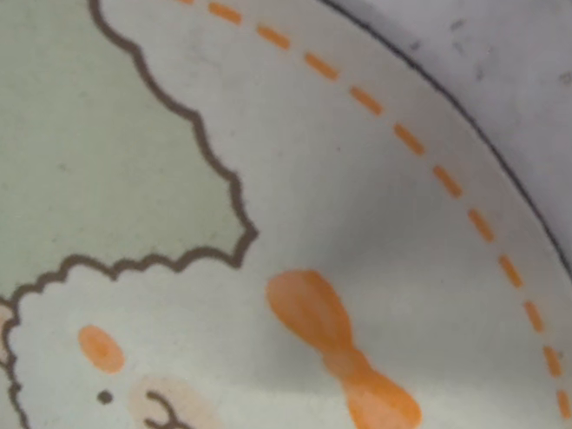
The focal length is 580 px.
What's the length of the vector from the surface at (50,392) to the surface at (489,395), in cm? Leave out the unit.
10.3
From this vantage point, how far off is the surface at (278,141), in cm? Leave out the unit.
9.6
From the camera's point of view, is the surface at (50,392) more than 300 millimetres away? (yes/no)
no
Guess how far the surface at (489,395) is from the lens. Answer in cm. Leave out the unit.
9.8
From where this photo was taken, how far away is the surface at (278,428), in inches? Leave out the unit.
4.9
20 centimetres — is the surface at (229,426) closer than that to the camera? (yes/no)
yes
